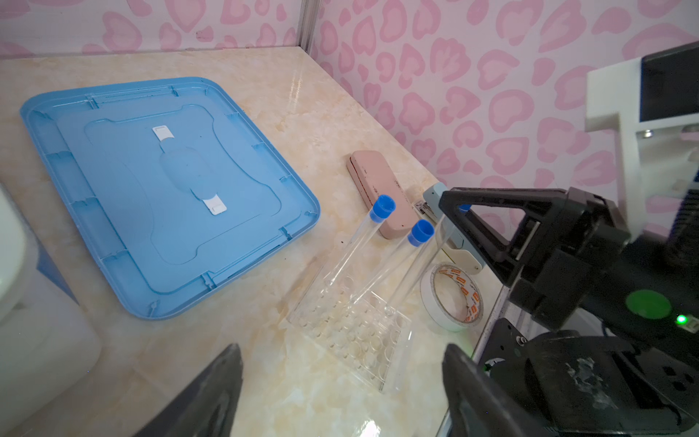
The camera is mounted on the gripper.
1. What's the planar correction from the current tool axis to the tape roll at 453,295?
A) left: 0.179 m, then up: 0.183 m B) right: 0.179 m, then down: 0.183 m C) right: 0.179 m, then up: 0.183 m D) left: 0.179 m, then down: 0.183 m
B
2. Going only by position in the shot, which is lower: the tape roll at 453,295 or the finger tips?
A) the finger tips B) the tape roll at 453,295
A
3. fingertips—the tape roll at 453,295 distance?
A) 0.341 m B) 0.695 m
A
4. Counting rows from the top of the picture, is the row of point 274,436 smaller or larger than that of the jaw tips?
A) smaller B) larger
B
